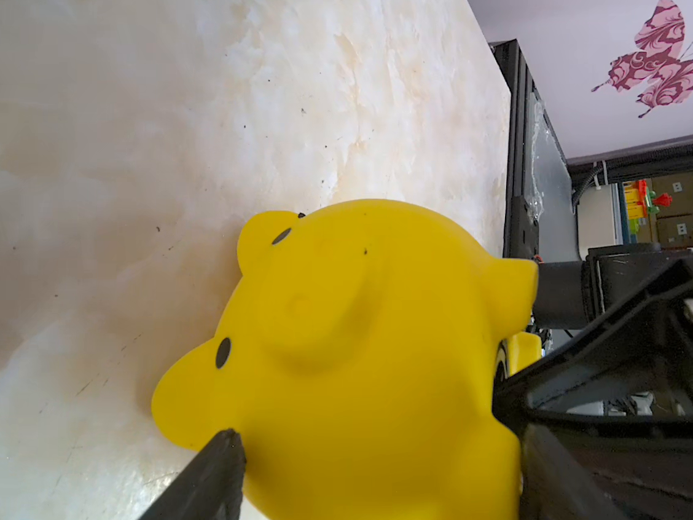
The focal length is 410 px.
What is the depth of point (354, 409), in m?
0.095
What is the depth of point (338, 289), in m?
0.101
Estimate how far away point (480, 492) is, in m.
0.092
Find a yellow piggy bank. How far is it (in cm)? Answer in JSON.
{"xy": [345, 365], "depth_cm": 9.7}
